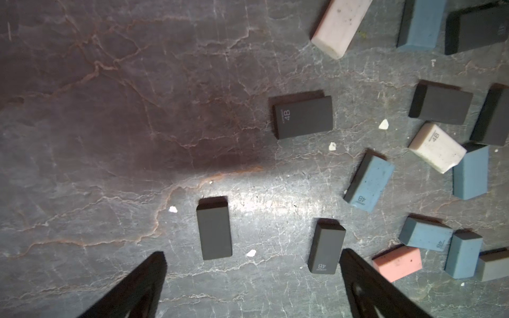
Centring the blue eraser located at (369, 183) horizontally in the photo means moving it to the left.
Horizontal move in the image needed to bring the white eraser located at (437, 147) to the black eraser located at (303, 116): left.
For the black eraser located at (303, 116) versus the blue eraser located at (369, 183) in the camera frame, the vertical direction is up.
